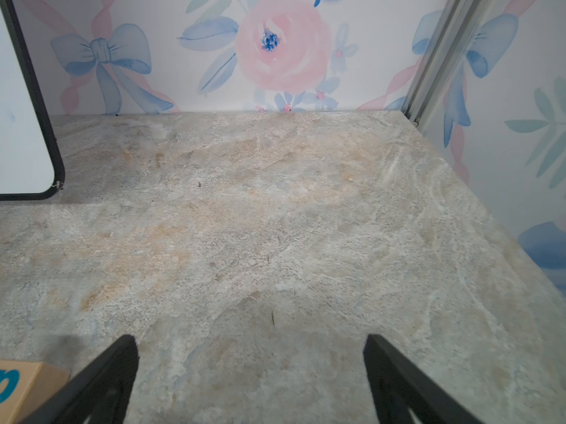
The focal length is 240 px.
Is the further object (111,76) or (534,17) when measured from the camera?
(111,76)

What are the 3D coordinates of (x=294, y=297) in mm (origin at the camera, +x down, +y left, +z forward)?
(65, -7, 196)

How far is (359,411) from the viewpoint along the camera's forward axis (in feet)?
0.504

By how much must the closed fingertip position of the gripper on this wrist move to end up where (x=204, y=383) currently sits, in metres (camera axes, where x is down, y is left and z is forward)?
(0.055, 0.041, 0.056)

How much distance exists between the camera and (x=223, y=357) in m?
0.162

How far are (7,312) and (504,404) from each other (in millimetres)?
354

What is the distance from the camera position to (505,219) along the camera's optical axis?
317 millimetres

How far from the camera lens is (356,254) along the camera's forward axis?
228 mm

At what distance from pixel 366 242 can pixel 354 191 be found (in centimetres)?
6.6

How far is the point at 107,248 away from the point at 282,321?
0.171 m

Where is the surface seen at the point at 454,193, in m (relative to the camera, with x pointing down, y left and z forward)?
(-0.020, -0.191, 0.295)

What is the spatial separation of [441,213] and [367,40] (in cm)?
26.2

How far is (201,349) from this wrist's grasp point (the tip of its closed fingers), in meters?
0.093

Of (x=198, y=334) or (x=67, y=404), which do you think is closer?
(x=67, y=404)

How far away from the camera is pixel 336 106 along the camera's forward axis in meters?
0.424

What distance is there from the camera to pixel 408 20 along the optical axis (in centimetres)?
36.2

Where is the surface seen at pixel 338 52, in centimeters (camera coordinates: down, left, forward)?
(-22.6, -8.1, 37.4)

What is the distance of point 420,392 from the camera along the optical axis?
0.229ft

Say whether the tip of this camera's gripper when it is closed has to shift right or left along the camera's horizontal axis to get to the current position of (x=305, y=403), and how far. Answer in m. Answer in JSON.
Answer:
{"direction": "right", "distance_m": 0.024}

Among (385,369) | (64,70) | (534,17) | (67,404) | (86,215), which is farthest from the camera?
(64,70)

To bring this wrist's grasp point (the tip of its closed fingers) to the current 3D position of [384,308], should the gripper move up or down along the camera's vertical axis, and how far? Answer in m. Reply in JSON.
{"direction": "down", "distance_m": 0.021}

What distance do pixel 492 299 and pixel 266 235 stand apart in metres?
0.191

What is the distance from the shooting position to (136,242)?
0.694 feet

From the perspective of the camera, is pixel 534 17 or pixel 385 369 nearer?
pixel 385 369

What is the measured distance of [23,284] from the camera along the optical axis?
0.574 ft

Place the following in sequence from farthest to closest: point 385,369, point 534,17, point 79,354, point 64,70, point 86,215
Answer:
point 64,70, point 534,17, point 86,215, point 79,354, point 385,369

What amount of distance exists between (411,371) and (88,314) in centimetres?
21.2
